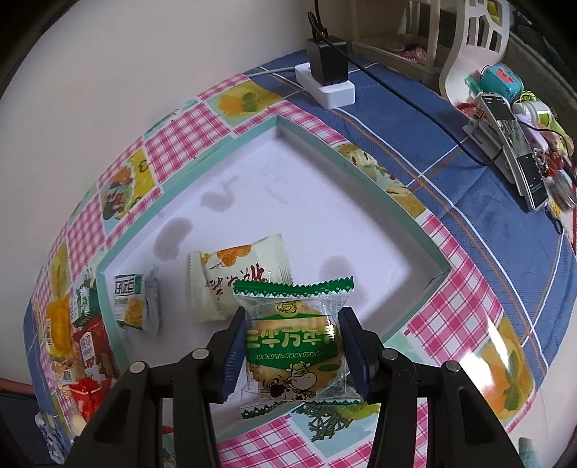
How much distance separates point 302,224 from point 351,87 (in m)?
0.20

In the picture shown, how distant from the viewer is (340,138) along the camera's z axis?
0.22m

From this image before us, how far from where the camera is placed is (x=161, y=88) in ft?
0.83

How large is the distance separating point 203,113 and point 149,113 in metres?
0.12

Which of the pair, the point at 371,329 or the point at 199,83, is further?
the point at 199,83

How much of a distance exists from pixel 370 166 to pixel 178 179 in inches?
8.90

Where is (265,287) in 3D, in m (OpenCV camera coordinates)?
(-0.014, 0.017, 0.111)

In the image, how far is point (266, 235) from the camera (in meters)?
0.19

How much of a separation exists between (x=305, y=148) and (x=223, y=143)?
0.11m

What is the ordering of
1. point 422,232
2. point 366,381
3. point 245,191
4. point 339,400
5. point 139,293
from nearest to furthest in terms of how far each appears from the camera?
point 366,381 → point 339,400 → point 422,232 → point 139,293 → point 245,191

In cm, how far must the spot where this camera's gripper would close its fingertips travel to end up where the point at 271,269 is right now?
4.3

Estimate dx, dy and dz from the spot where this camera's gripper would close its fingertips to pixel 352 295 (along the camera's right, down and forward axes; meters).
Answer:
(0.045, -0.005, 0.035)

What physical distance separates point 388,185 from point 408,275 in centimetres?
8.9

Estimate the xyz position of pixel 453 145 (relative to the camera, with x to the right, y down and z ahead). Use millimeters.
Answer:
(198, -133, 196)

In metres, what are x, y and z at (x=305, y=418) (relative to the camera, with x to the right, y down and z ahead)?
(0.011, 0.131, 0.141)

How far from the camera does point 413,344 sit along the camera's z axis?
14.5 cm

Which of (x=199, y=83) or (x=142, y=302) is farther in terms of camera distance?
(x=199, y=83)

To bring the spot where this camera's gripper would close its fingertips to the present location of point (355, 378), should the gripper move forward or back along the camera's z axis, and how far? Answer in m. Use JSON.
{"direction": "back", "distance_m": 0.052}

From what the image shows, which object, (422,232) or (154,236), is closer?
(422,232)

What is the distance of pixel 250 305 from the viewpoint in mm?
107

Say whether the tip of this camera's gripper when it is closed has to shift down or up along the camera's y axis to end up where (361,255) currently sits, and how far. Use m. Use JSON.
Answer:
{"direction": "up", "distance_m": 0.035}

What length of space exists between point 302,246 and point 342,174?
7.6 centimetres

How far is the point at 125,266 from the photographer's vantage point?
0.21 meters

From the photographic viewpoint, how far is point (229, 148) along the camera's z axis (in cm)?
20.9

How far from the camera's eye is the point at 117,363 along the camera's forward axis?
0.487 ft

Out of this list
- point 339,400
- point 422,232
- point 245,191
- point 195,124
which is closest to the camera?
point 339,400

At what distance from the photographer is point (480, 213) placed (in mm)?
165
